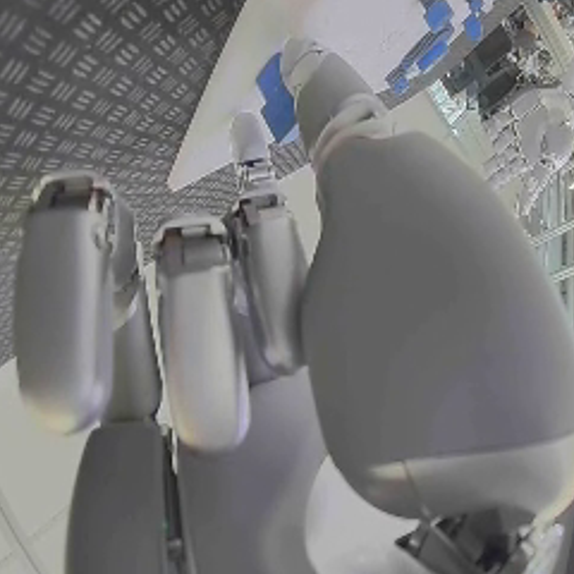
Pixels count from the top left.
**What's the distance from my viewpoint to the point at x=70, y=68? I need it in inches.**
Approx. 2.5 in

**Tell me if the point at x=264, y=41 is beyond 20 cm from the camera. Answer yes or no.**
No

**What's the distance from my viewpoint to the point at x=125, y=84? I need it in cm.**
Approx. 8.2 cm

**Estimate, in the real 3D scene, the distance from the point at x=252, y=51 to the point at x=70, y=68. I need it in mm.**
Approx. 58 mm

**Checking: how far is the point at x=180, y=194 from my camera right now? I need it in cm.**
Approx. 19.7 cm

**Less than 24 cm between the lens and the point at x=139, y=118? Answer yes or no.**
Yes

